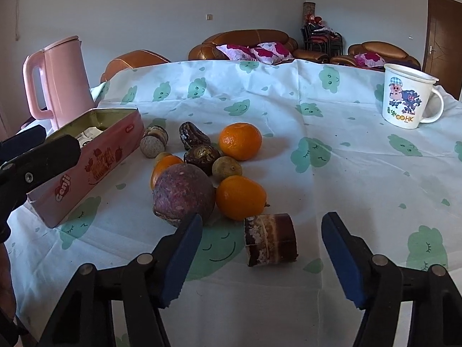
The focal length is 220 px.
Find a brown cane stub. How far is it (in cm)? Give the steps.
Position in the image: (268, 235)
Endpoints: (245, 242), (295, 236)
Apparent size = √((295 - 245)² + (242 - 236)²) = 50 px
Actual size ≈ 3.0 cm
Depth = focal length × actual size / apparent size = 220 × 3.0 / 50 = 13.2 cm
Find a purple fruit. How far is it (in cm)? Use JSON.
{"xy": [183, 192], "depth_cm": 14.1}
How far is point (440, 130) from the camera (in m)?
0.28
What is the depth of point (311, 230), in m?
0.16
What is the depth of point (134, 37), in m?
1.90
